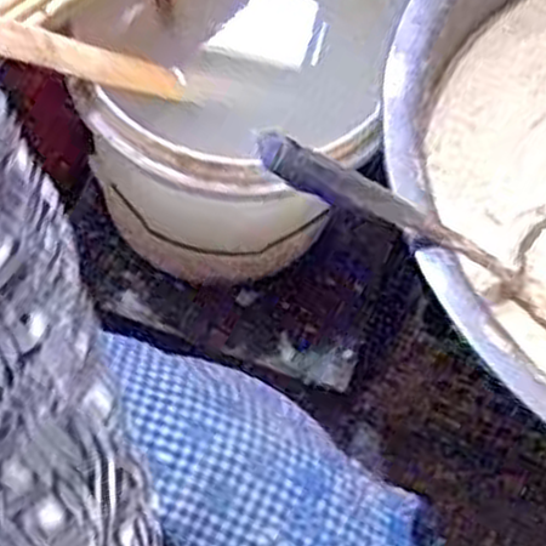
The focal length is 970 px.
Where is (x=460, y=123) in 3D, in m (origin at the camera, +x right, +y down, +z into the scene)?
(0.141, -0.114, 0.776)

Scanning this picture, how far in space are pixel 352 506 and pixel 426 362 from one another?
1.220ft

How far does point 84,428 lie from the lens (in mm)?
343

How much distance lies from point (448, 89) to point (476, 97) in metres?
0.023

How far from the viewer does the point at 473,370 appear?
2.717 feet

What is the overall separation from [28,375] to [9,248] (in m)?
0.046

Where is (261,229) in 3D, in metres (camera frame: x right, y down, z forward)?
(-0.010, -0.033, 0.750)

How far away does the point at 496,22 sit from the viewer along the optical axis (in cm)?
78.8

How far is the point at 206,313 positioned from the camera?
35.65 inches

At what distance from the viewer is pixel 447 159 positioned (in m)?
0.765

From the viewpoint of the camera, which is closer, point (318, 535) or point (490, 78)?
point (318, 535)

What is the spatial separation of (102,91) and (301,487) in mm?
337

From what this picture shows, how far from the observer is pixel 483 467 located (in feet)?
2.786

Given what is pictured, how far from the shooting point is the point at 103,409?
1.176 feet

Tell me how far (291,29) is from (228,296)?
0.243 meters

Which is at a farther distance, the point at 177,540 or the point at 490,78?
the point at 490,78

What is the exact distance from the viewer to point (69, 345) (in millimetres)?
349

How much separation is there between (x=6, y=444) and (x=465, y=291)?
37.5 cm

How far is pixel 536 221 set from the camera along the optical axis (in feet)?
2.487

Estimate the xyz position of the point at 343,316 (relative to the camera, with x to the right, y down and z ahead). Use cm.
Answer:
(5.9, 3.8, 85.9)
